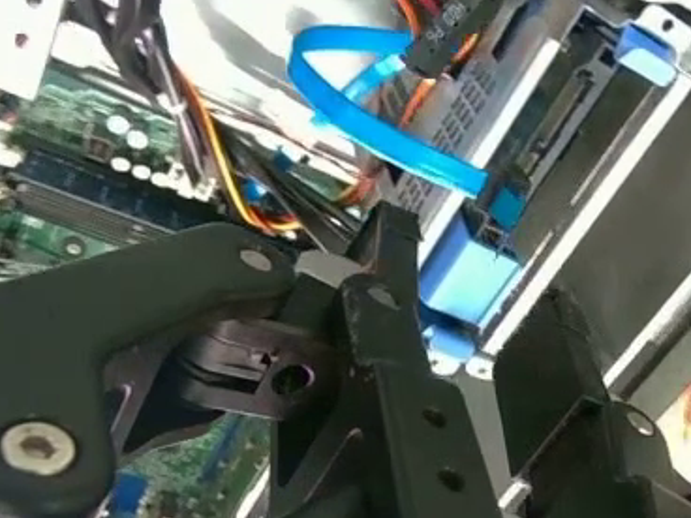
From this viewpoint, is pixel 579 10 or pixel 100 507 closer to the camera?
pixel 100 507

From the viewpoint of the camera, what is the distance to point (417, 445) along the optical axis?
81 millimetres

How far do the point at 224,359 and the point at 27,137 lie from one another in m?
0.274

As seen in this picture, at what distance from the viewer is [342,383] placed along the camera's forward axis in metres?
0.102

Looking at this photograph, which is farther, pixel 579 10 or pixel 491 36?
pixel 491 36

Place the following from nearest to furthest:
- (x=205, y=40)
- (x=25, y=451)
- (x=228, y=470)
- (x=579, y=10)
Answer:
(x=25, y=451) → (x=579, y=10) → (x=205, y=40) → (x=228, y=470)

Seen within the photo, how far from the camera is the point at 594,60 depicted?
20.6 cm

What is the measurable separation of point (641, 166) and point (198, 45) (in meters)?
0.201

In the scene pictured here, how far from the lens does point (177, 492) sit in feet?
1.532

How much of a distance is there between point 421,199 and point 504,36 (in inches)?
2.34

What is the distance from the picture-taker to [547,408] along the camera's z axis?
0.417ft

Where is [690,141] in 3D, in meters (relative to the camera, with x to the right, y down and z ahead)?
(0.134, -0.046, 0.283)

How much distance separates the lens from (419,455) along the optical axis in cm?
7.9

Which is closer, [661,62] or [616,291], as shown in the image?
[661,62]

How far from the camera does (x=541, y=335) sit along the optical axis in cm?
14.2

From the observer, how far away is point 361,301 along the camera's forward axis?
11.5cm

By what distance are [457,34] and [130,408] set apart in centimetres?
11.3

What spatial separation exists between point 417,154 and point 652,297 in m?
0.134

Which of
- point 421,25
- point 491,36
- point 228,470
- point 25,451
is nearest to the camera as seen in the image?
point 25,451

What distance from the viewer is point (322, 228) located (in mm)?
309

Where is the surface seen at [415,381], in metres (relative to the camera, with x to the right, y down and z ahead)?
(0.009, 0.015, 0.092)

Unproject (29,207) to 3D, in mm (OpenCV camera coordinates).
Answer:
(-141, -22, 351)
